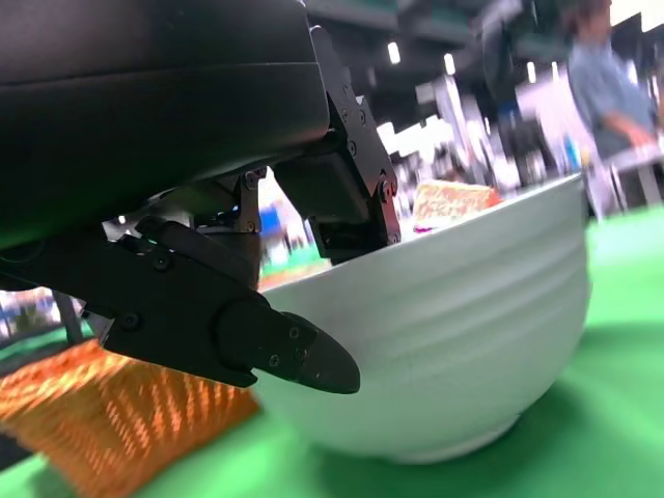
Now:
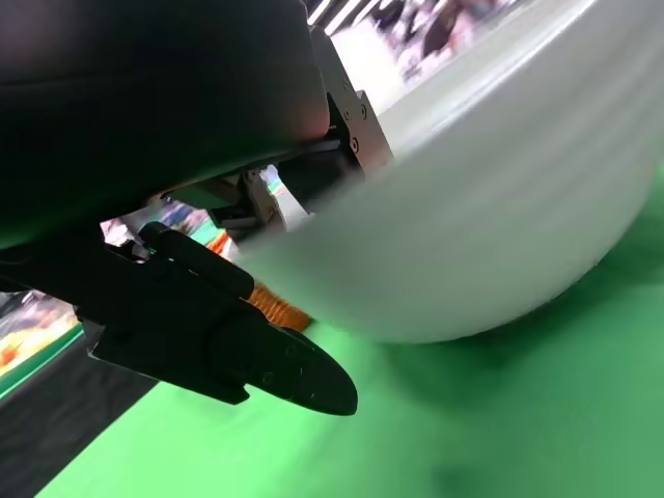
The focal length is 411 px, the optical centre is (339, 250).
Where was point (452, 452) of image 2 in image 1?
out of view
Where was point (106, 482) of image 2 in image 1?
out of view
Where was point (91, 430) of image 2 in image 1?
out of view
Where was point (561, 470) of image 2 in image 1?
out of view
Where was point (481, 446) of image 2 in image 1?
out of view
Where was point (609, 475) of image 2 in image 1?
out of view
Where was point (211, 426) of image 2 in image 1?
out of view
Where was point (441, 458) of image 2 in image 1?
out of view
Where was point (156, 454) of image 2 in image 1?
out of view
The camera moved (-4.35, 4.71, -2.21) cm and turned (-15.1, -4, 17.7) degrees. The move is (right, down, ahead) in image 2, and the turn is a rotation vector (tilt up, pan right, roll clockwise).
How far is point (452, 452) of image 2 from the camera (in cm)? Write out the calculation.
Same point in image 1: out of view, so can't triangulate
Depth by eye ~ 14.2 cm
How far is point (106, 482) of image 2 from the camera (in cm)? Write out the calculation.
Same point in image 1: out of view, so can't triangulate
Depth by eye ~ 31.7 cm
